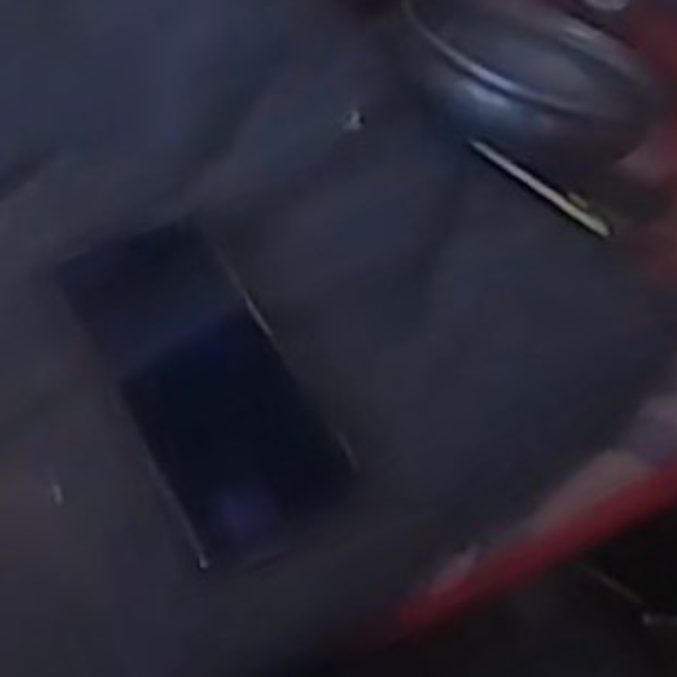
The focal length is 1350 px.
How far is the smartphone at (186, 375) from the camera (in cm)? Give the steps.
Edge pixels: (129, 236), (286, 549)
Real size across the line of sight ≈ 14.7 cm
Apparent size = √((286 - 129)² + (549 - 236)²) = 350 px
Depth = focal length · real size / apparent size = 1350 · 14.7 / 350 = 56.7 cm
